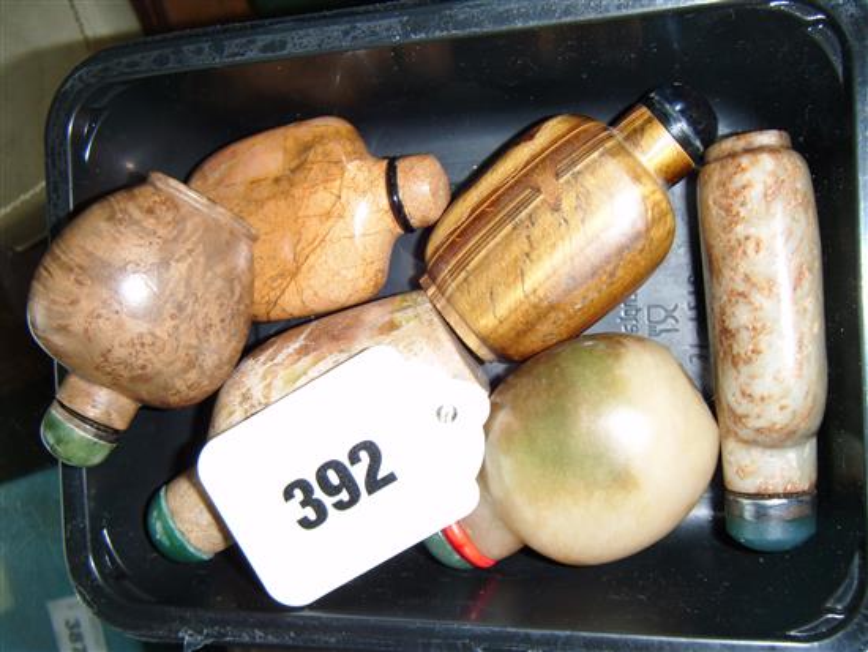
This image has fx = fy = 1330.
Let me know whether the white paper price tag located at (347, 472) exceeds 50 millimetres in width. (yes/no)
Answer: No.
From the image, estimate how long the white paper price tag located at (347, 472) really is. Give it in mm.
Answer: It measures roughly 53 millimetres.
From this photo, how wide is the snuff bottle located at (764, 332) in mm?
Answer: 21 millimetres, roughly.
Which is bigger, really: the bottle neck located at (654, 146) or the snuff bottle located at (764, 332)?
Answer: Looks like the snuff bottle.
